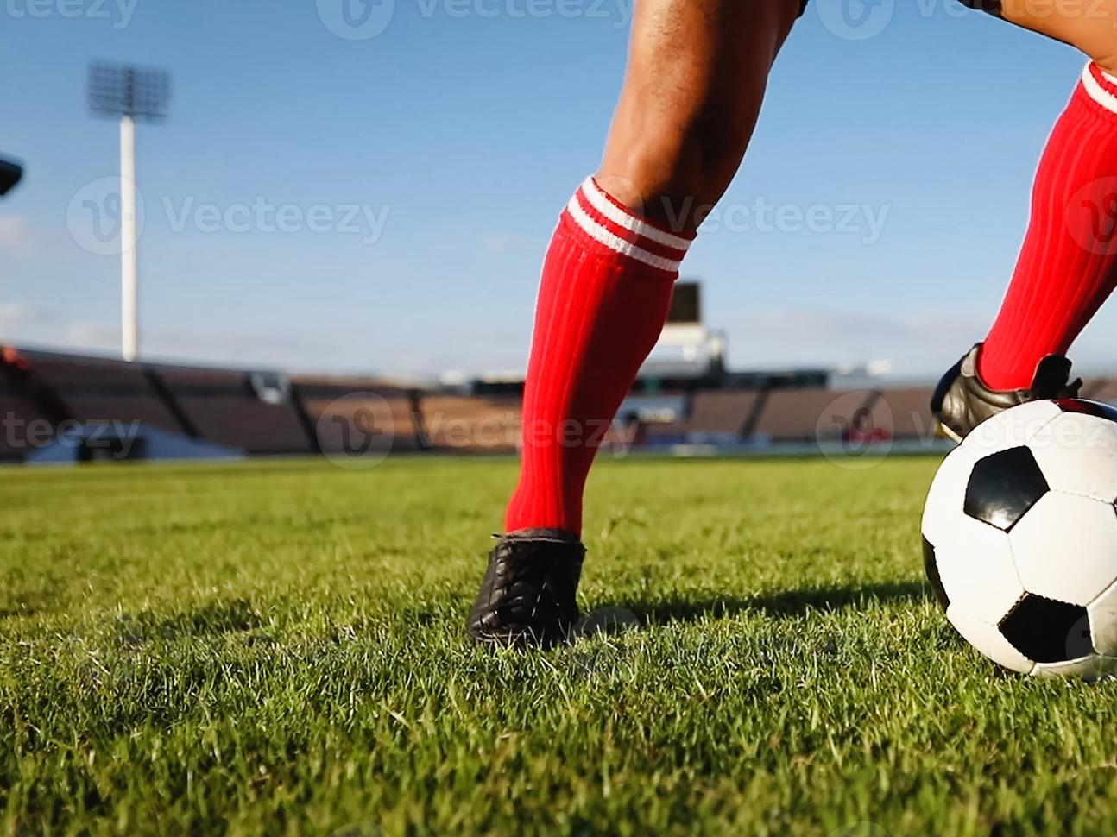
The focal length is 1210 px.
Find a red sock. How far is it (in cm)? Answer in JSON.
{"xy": [587, 347], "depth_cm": 100.0}
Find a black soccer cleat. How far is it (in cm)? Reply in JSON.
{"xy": [986, 401], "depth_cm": 109.1}
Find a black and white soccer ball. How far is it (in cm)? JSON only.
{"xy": [1067, 538], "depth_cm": 88.3}
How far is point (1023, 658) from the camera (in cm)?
88.2
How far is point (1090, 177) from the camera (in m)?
1.017
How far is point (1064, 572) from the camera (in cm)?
87.4
